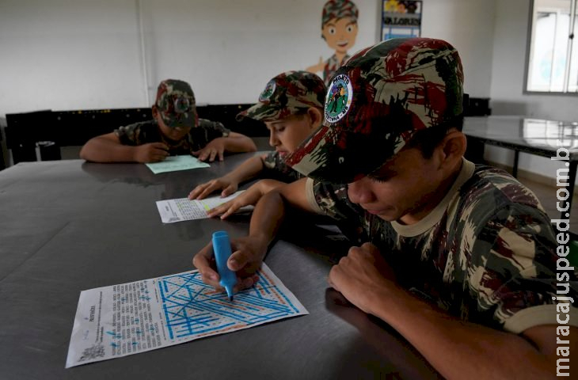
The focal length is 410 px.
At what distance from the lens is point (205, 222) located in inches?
40.1

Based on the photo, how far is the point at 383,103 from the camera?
509 mm

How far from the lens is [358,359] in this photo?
1.54 feet

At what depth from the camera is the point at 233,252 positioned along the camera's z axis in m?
0.71

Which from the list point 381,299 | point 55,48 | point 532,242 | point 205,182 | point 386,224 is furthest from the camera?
point 55,48

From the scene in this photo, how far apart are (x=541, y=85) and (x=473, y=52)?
2.70 ft

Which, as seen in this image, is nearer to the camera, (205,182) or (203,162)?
(205,182)

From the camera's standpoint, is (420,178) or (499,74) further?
(499,74)

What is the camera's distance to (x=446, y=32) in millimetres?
4242

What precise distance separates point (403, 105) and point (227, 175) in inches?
37.9

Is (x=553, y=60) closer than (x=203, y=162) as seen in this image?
No

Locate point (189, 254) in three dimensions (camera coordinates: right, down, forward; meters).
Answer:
(-0.19, 0.13, 0.81)

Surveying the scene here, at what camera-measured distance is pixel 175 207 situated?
1.15 metres

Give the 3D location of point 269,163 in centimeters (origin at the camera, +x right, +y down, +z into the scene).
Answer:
(-7, -10, 154)

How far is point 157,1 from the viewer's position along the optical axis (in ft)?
11.5

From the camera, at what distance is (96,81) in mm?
3533

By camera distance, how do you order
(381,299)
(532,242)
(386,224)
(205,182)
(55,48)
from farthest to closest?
(55,48) → (205,182) → (386,224) → (381,299) → (532,242)

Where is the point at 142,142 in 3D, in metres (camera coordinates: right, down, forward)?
(-0.74, -0.24, 2.08)

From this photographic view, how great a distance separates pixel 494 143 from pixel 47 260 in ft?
5.94

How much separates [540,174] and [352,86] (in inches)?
156

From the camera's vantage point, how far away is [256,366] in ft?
1.52

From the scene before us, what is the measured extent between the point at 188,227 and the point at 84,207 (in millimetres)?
395

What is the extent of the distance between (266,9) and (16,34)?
6.89 ft
